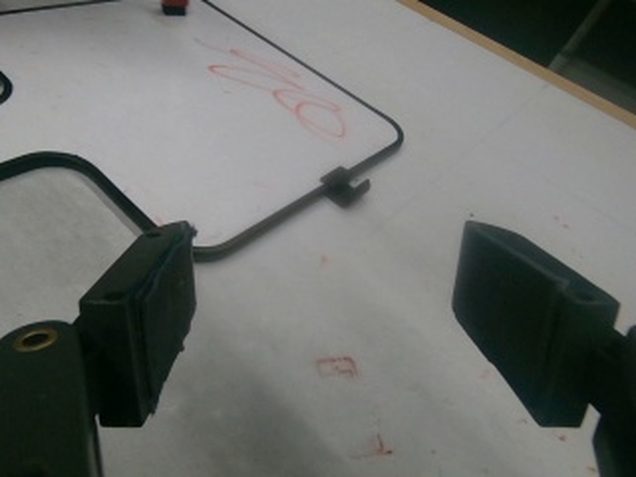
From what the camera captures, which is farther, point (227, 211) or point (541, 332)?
point (227, 211)

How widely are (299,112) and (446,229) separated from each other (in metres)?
0.10

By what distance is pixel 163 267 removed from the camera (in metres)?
0.08

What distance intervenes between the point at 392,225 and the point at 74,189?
0.14 meters

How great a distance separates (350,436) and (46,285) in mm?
109

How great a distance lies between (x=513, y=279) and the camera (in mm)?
84

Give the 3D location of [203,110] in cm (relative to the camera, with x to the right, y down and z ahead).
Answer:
(-5.9, -6.6, 21.9)

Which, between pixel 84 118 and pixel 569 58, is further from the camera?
pixel 569 58

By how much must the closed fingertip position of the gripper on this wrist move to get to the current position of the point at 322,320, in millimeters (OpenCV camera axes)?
(0, 24, 45)

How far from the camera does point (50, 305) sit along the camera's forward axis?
0.13 metres

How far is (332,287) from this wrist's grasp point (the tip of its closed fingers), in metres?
0.06

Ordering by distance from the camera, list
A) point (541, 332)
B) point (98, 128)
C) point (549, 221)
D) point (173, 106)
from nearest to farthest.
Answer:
point (541, 332), point (98, 128), point (173, 106), point (549, 221)

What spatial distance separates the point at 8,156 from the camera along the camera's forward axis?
0.539ft

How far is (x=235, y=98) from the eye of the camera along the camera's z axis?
23.4 centimetres

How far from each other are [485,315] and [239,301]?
0.290ft

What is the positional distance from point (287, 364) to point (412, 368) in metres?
0.04

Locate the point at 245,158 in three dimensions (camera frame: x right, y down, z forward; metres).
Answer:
(-0.035, -0.038, 0.203)

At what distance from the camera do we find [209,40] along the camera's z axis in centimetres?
27.1

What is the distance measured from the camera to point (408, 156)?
0.25 metres

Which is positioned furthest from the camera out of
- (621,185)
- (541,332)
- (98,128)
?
(621,185)

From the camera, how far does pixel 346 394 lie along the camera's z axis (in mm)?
141

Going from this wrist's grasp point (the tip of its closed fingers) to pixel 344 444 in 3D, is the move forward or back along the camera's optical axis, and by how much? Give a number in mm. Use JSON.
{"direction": "forward", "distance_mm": 18}

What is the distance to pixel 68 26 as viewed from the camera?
0.24 meters

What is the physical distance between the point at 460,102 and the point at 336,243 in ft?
0.60

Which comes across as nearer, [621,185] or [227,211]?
[227,211]

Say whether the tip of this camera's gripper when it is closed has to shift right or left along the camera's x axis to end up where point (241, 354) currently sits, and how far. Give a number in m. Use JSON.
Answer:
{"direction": "left", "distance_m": 0.027}

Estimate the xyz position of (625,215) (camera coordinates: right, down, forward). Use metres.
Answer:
(0.179, -0.013, 0.263)
